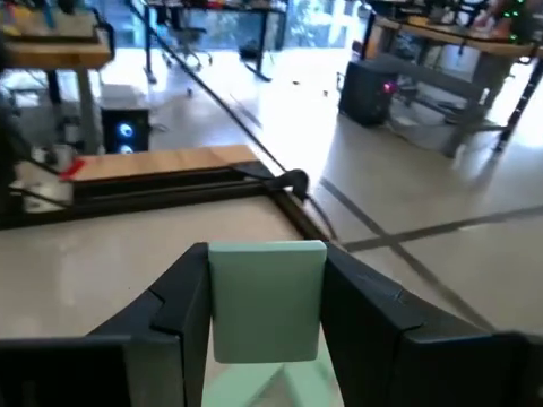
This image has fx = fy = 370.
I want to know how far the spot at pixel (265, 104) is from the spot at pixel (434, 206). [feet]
6.0
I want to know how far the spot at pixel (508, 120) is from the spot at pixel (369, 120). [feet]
3.4
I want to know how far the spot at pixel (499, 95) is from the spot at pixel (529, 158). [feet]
1.9
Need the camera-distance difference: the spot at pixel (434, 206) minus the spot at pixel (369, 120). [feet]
-3.2
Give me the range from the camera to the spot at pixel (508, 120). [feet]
10.1
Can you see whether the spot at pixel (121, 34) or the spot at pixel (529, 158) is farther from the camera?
spot at pixel (121, 34)
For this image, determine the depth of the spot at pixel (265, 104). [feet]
11.3
